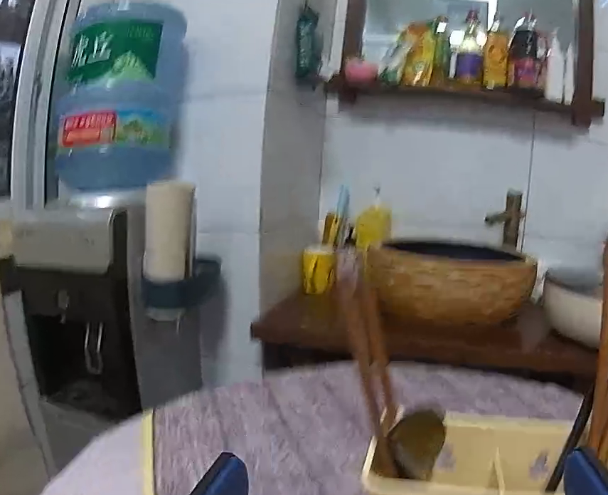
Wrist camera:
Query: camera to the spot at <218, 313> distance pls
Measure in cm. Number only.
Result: 97.2
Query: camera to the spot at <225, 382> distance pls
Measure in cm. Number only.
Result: 99.3
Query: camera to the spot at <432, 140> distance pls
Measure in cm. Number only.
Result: 115.2
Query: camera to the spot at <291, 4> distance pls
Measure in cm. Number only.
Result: 89.9
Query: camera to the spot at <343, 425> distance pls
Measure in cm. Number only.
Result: 48.2
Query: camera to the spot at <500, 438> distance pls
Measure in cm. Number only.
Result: 21.2
